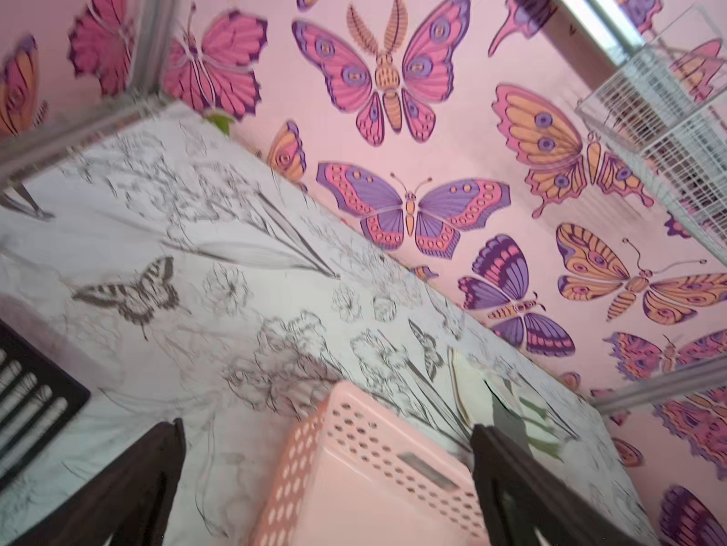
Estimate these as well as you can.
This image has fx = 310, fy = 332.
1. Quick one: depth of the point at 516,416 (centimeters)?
54.8 centimeters
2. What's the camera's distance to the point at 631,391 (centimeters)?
82.0 centimeters
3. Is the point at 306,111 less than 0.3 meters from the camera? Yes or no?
No
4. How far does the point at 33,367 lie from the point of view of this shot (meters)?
0.166 meters
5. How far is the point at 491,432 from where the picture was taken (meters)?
0.099 meters
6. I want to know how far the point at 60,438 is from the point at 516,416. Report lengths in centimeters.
59.4 centimeters
